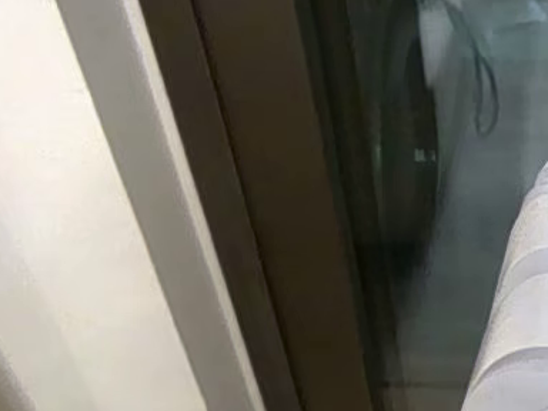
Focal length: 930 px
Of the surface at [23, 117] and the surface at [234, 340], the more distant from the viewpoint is the surface at [234, 340].
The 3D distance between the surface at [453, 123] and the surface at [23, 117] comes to 28 cm.
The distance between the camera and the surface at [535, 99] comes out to 66 cm.
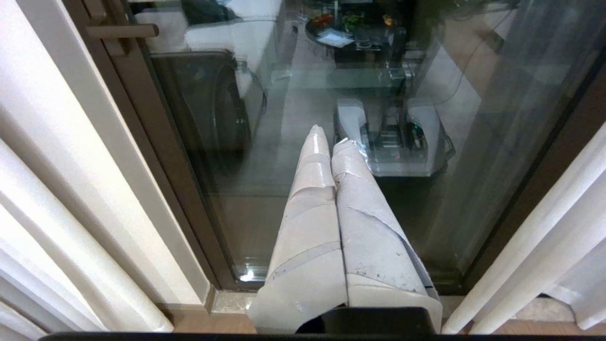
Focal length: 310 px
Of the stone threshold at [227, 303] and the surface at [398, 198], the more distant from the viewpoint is the stone threshold at [227, 303].
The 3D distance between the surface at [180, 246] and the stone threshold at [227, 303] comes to 33 cm.
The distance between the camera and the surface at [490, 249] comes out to 92 cm.
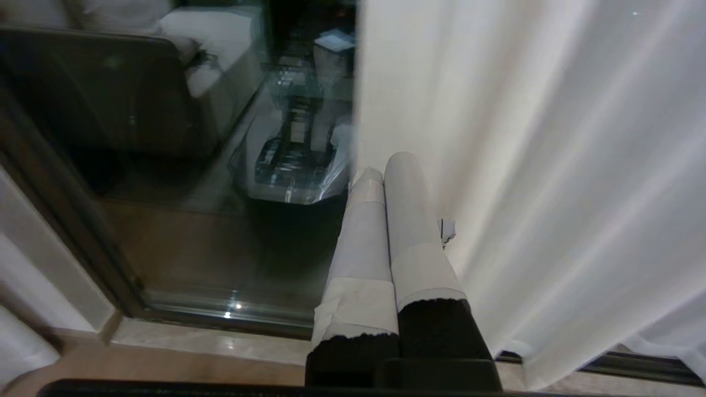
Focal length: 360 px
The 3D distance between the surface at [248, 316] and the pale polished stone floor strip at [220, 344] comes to 12 cm.
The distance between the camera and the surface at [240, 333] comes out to 113 cm.
